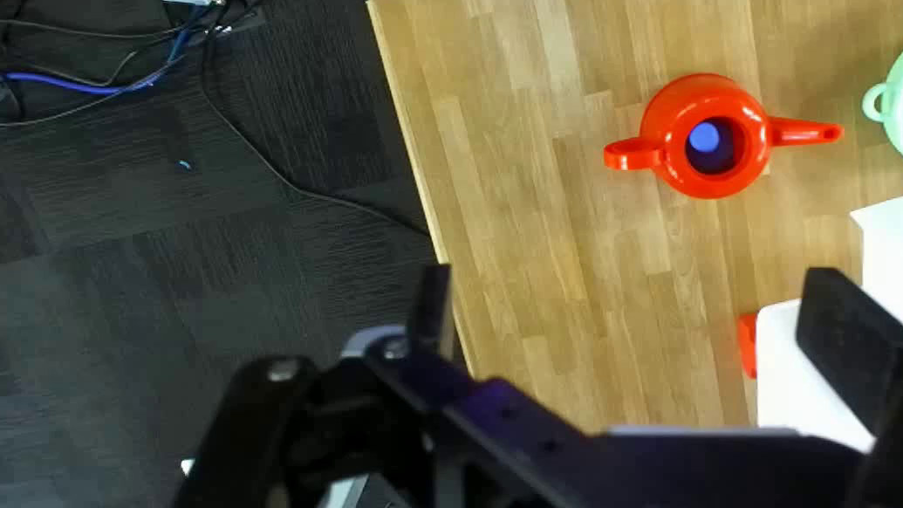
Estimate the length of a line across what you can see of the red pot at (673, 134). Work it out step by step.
Real size: about 9.9 cm
Opposite edges: (702, 198), (742, 88)
Size in the image = sqrt((742 - 702)^2 + (198 - 88)^2) = 117 px
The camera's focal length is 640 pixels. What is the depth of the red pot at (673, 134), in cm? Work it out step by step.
Depth = focal length * real size / size in the image = 640 * 9.9 / 117 = 54.2 cm
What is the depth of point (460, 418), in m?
0.09
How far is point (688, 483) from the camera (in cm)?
8.4
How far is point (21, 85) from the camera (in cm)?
143.9
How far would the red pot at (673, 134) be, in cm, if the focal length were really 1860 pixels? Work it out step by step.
Depth = focal length * real size / size in the image = 1860 * 9.9 / 117 = 157.4 cm
